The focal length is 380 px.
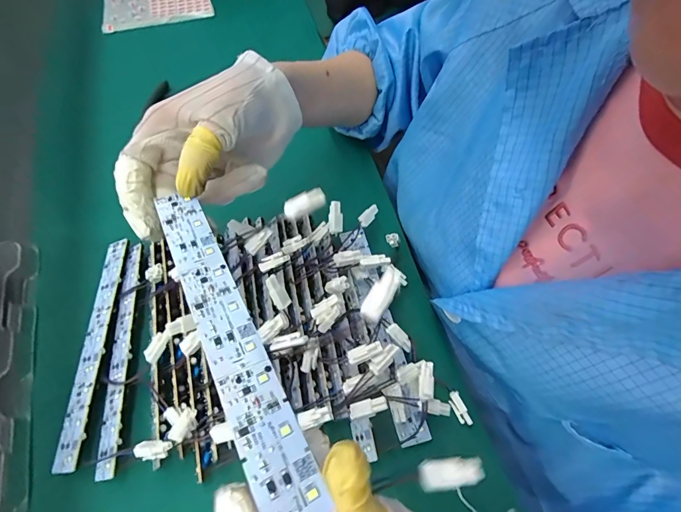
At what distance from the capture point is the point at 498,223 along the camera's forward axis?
232mm

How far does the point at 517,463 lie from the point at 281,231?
0.977ft

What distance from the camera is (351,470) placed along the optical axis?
12.8 cm

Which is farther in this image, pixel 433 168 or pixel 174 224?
pixel 433 168

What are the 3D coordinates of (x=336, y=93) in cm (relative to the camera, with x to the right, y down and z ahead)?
(-0.3, -14.5, 34.0)

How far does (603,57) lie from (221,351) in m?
0.227

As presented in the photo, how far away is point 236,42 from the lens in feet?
1.920

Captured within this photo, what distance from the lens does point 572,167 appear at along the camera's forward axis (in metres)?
0.209

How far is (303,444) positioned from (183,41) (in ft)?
1.943

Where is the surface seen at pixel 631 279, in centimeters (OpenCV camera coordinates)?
(13.0, 1.0, 17.0)

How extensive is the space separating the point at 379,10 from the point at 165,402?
1.732ft

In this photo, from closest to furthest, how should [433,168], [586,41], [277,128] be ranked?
1. [586,41]
2. [277,128]
3. [433,168]

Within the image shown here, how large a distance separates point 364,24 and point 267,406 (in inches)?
14.51

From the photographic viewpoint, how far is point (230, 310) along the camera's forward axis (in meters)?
0.183

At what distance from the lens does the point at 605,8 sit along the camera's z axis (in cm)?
18.3

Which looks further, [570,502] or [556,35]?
[570,502]

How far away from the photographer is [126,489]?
279 millimetres

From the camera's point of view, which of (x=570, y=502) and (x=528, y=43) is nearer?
(x=528, y=43)

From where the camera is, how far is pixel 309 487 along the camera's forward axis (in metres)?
0.135

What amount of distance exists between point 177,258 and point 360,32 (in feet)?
1.012

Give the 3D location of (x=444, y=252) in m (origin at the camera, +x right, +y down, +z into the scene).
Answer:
(0.079, -0.003, 0.291)

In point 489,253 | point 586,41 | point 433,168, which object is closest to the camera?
point 586,41

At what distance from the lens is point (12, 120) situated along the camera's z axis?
53.3cm
